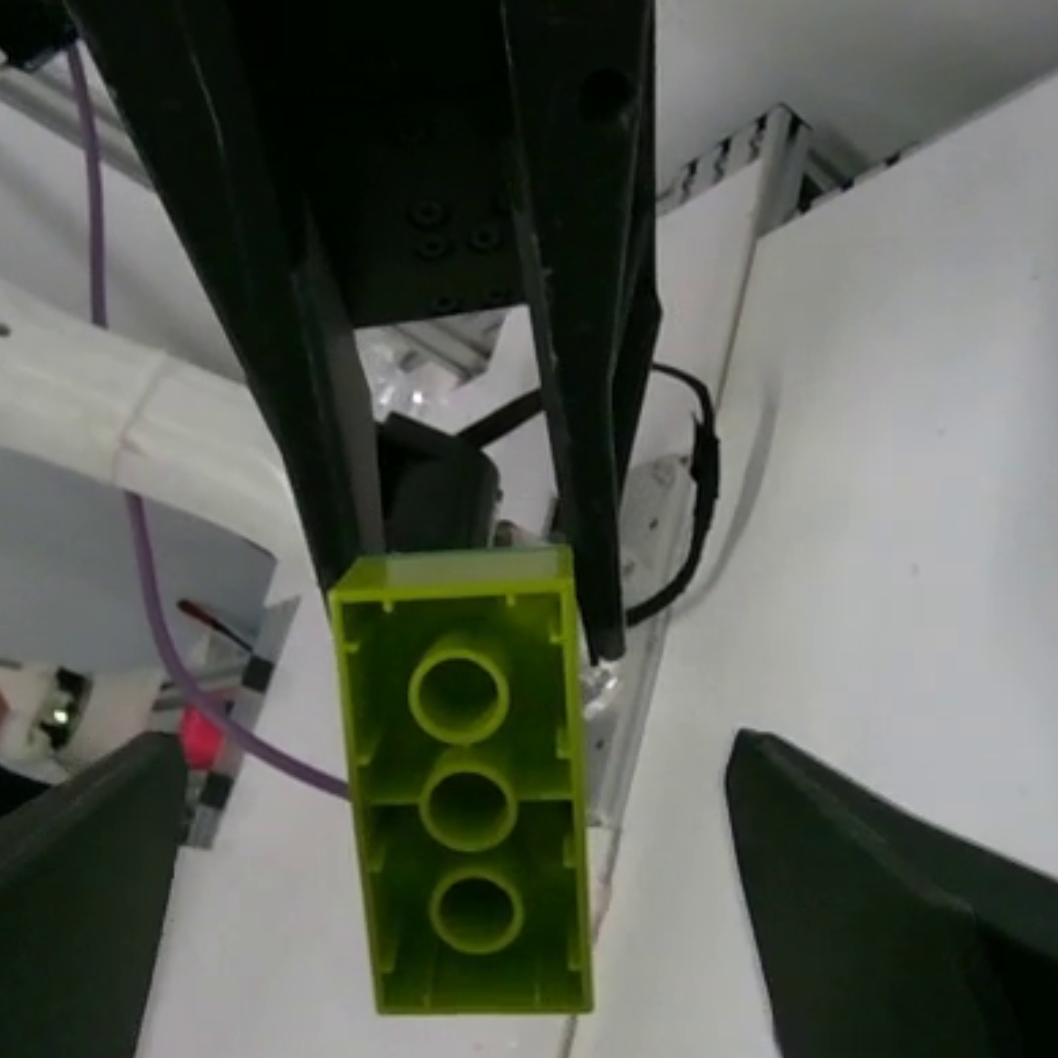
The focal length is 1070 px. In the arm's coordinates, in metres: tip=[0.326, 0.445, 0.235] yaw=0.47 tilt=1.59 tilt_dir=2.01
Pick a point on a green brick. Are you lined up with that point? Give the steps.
Green brick: at (452, 640)
Going straight down, the gripper lands at: (456, 753)
Gap right in the image ≈ 0.013 m
Gap up in the image ≈ 0.006 m
Image right, in the arm's axes = (cos(yaw), sin(yaw)) = (cos(0.47), sin(0.47)) = (0.892, 0.453)
Image up, in the arm's axes = (-sin(yaw), cos(yaw)) = (-0.453, 0.892)
Move = gap right × image right + gap up × image up = 0.013 × (0.892, 0.453) + 0.006 × (-0.453, 0.892) = (0.009, 0.011) m
New position = tip + move = (0.326, 0.445) + (0.009, 0.011) = (0.335, 0.456) m
Length of the move = √(0.009² + 0.011²) = 0.014 m
Lined up (within 0.02 m)? 0.014 < 0.02, so yes
